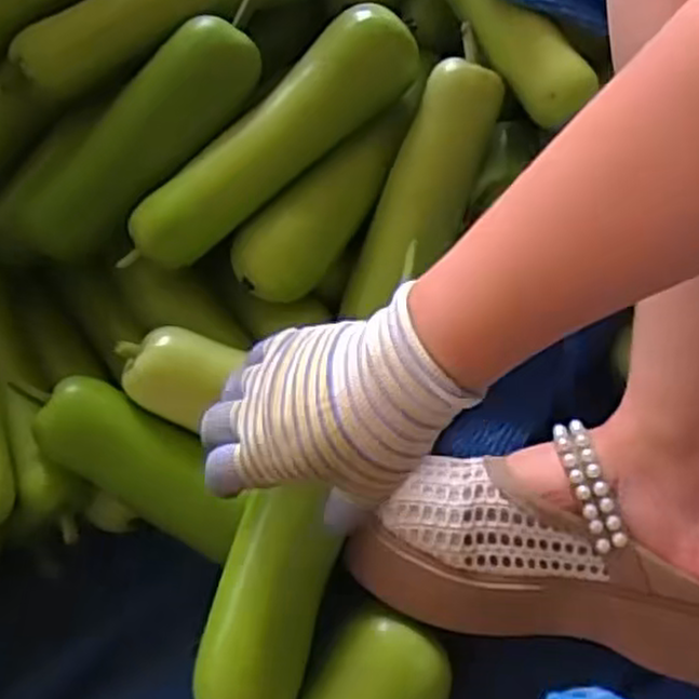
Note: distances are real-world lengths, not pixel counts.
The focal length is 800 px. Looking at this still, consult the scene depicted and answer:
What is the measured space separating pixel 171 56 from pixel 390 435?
12.24 inches

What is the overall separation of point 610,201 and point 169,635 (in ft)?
1.415

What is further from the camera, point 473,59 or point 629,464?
point 473,59

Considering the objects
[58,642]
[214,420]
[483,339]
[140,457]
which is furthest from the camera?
[58,642]

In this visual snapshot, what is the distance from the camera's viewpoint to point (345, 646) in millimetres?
478

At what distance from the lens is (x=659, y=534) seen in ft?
1.491

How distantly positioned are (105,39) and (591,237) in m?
0.386

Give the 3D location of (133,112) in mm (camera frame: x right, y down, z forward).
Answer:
(-144, -158, 529)

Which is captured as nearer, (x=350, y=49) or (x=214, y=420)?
(x=214, y=420)

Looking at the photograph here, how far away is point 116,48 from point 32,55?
5.3 cm

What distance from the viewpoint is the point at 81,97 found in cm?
54.1

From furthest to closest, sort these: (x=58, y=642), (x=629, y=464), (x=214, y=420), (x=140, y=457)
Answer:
(x=58, y=642)
(x=140, y=457)
(x=629, y=464)
(x=214, y=420)

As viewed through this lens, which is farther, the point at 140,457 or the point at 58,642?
the point at 58,642

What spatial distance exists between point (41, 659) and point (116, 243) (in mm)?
282

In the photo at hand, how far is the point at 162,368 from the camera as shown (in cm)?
49.5

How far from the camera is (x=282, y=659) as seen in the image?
0.460 m

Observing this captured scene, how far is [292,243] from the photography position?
0.556m

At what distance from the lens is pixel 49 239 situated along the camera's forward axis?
54.4cm

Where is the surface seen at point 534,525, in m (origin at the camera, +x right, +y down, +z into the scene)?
(0.108, 0.102, 0.470)

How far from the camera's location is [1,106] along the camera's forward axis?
533 millimetres

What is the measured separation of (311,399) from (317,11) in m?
0.363

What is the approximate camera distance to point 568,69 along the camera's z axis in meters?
0.536

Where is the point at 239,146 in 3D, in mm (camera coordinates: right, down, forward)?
(-73, -135, 526)
